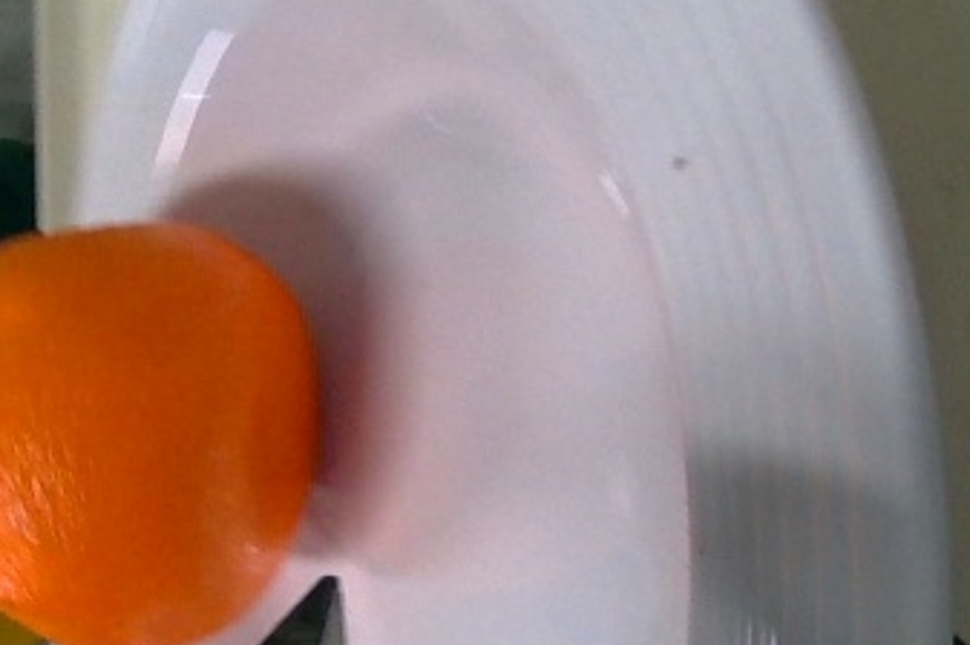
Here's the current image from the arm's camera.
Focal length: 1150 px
Q1. Would moving the gripper 12 cm in its pointing direction leave it still before the orange @ (113,407)? (Y/N)
A1. N

Q2. How far is the orange @ (113,407) laterally from where the fingertips are? Answer in cm.
A2. Left by 6.4 cm

Q3. Still short of the plate @ (476,44) after the jaws advance 3.9 cm straight ahead? (Y/N)
A3. Y

Q4. How far to the left or right of where the gripper is pointing is the plate @ (476,44)? Answer in cm.
A4. Left by 0.9 cm

